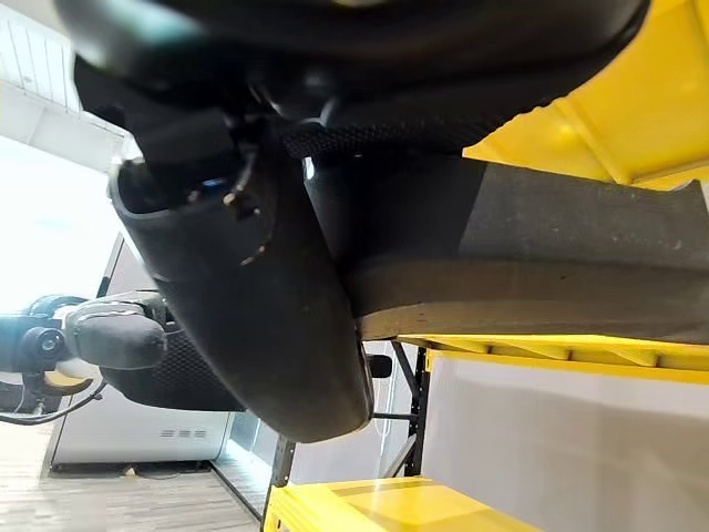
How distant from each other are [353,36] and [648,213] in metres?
0.090

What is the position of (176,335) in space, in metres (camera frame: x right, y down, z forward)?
(-0.145, 0.048, 0.272)

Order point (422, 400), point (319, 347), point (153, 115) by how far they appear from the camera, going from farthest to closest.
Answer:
point (422, 400) > point (319, 347) > point (153, 115)

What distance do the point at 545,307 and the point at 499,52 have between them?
61 millimetres

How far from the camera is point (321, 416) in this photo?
0.079 metres

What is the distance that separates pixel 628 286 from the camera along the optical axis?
3.26 inches

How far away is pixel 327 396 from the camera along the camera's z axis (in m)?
0.076

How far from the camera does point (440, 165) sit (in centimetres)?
7.6

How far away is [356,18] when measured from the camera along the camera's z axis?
0.038 metres

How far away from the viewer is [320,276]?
62 millimetres

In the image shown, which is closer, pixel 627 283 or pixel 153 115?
pixel 153 115

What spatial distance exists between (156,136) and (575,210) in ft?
0.286

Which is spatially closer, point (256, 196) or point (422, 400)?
point (256, 196)

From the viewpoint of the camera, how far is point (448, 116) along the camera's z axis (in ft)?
0.168

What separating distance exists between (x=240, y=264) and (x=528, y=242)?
6.1 centimetres

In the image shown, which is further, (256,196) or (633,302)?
(633,302)

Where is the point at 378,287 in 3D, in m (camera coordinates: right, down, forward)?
(0.005, 0.002, 0.073)

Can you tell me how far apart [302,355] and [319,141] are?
42 mm

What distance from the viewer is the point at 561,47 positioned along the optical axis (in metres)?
0.043

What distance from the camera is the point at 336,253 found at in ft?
0.242

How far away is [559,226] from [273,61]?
7.0 centimetres

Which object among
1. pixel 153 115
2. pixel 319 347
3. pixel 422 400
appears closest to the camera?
pixel 153 115

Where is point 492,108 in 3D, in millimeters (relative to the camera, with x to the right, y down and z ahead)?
(21, -25, 50)
